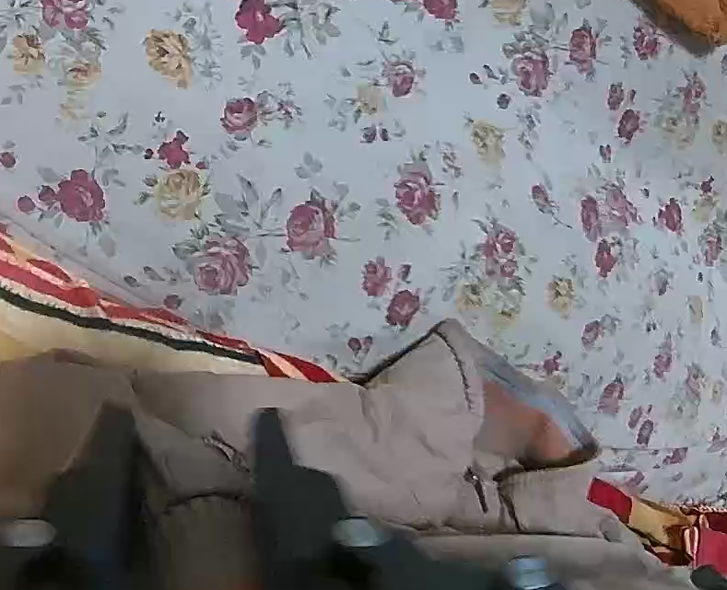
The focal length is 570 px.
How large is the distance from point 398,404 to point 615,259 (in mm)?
191

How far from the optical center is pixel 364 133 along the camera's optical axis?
27.4cm

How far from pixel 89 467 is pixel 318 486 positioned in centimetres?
4.1

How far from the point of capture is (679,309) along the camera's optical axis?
0.405m

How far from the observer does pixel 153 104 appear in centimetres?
23.5

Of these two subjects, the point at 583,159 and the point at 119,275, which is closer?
the point at 119,275

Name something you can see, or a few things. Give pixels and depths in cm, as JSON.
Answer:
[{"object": "beige zip-up jacket", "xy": [415, 441], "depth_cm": 27.8}]

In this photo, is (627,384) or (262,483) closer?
(262,483)

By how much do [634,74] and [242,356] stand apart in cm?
31.2

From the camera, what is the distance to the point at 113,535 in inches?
2.93

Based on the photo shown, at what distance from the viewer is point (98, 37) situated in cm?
21.9

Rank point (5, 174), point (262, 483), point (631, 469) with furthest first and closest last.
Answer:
point (631, 469) → point (5, 174) → point (262, 483)

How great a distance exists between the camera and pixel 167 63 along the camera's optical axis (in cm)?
23.3

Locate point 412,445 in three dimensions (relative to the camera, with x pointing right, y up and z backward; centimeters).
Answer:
(2.7, -7.3, -27.7)

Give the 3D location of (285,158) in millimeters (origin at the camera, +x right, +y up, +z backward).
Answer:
(-35, 64, -261)

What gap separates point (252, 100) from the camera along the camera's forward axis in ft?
0.818

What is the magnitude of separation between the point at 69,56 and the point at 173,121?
0.058 metres

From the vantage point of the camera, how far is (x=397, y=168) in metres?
0.284
